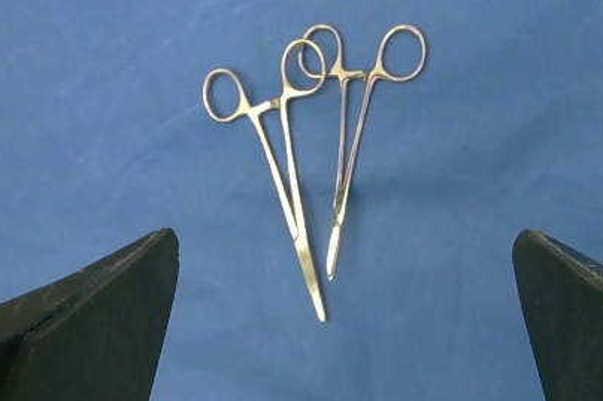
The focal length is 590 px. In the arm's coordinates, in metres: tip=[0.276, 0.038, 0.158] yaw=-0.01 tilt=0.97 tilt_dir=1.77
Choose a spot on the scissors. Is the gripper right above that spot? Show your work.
Scissors: at (247, 109)
Spot straight below the gripper: (431, 228)
Gap right in the picture: about -0.094 m
Gap up in the picture: about 0.060 m
Picture right, in the arm's axes = (cos(yaw), sin(yaw)) = (cos(-0.01), sin(-0.01)) = (1.000, -0.010)
Picture up, in the arm's axes = (-sin(yaw), cos(yaw)) = (0.010, 1.000)
Move = gap right * picture right + gap up * picture up = -0.094 * (1.000, -0.010) + 0.060 * (0.010, 1.000) = (-0.093, 0.061) m
Target = tip + move = (0.276, 0.038) + (-0.093, 0.061) = (0.183, 0.099) m
Distance to move = sqrt((-0.093)^2 + 0.061^2) = 0.111 m
Lined up (within 0.02 m)? 0.111 >= 0.02, so no
